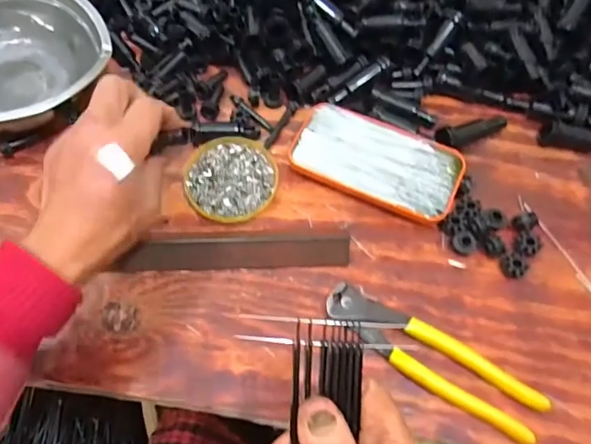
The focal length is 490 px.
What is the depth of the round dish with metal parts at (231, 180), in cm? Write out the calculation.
Endpoints: (183, 178), (278, 178)
True size ≈ 8.7 cm
Size in the image = 278 - 183 = 95 px
Distance = focal length · true size / size in the image = 490 · 8.7 / 95 = 44.9 cm
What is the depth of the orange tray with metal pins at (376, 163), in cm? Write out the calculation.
Endpoints: (298, 133), (457, 192)
True size ≈ 15.1 cm
Size in the image = √((457 - 298)² + (192 - 133)²) = 170 px
Distance = focal length · true size / size in the image = 490 · 15.1 / 170 = 43.5 cm
